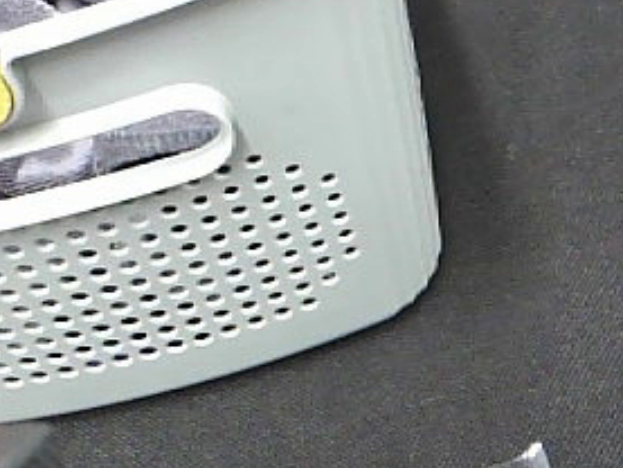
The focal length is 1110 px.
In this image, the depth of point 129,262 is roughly 368 millimetres.
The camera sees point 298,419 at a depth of 421 millimetres.
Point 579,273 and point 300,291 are 114 millimetres apart.
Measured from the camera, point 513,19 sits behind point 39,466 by 420 millimetres.
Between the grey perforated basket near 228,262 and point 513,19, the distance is 230 millimetres.
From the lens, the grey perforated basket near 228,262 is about 378 millimetres away.
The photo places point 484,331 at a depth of 426 millimetres.
